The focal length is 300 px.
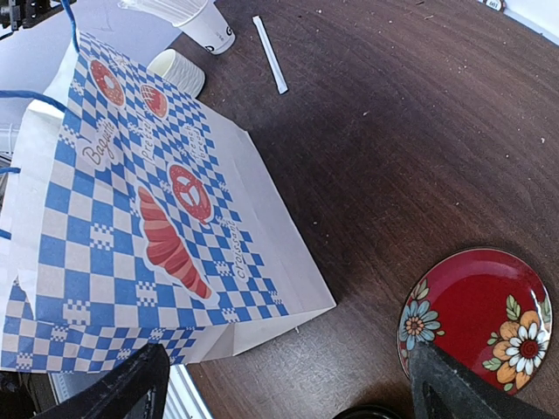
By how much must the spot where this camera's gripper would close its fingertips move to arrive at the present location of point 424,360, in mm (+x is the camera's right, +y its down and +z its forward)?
(47, -1, -6)

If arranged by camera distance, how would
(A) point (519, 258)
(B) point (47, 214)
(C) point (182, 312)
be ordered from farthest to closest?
(A) point (519, 258), (C) point (182, 312), (B) point (47, 214)

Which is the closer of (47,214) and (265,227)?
(47,214)

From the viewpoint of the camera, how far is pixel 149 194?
0.164 meters

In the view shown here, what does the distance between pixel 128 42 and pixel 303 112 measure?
610 millimetres

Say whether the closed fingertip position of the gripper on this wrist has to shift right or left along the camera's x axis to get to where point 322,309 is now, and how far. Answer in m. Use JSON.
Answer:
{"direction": "right", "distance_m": 0.036}

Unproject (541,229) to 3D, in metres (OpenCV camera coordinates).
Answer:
(0.263, 0.022, 0.223)

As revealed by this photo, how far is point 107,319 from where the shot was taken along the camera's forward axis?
101mm

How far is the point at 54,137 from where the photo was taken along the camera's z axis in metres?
0.246

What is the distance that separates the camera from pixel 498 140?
266mm

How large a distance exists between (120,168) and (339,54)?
0.368 m

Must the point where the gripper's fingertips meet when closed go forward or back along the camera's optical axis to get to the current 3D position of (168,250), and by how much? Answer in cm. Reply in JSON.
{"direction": "forward", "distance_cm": 6.0}

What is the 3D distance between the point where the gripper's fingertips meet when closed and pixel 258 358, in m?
0.268

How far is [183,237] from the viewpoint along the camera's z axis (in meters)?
0.175

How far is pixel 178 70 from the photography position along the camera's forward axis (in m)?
0.464

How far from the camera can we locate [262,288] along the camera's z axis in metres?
0.216

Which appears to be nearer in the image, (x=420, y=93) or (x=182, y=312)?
(x=182, y=312)

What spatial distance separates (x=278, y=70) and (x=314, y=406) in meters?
0.474

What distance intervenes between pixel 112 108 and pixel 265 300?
173 mm

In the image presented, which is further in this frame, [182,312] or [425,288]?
[425,288]

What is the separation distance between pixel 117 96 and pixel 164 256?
0.429ft

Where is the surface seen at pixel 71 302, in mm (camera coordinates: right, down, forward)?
(-81, 36, 89)

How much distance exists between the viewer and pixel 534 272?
0.206m

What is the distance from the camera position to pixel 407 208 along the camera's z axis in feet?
0.980

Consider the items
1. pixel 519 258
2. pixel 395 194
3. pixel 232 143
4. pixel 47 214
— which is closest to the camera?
pixel 47 214

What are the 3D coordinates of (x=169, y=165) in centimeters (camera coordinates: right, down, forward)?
(-8.7, -3.2, 21.1)

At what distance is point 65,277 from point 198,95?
0.496m
